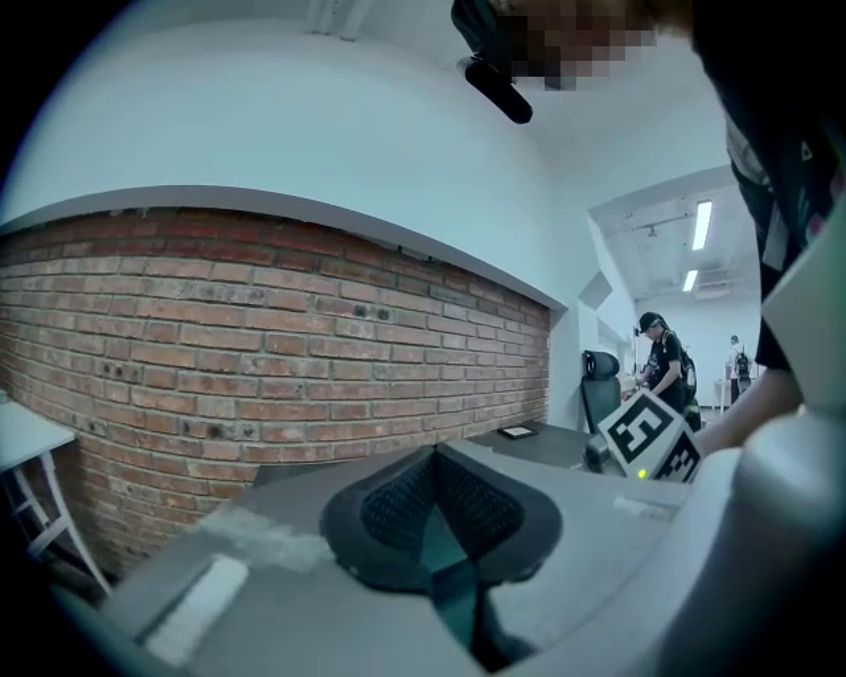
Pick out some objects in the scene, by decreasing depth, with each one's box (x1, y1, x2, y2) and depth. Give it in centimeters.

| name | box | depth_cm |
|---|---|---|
| black office chair | [580, 350, 621, 434] | 81.4 |
| black framed card | [497, 426, 538, 439] | 75.9 |

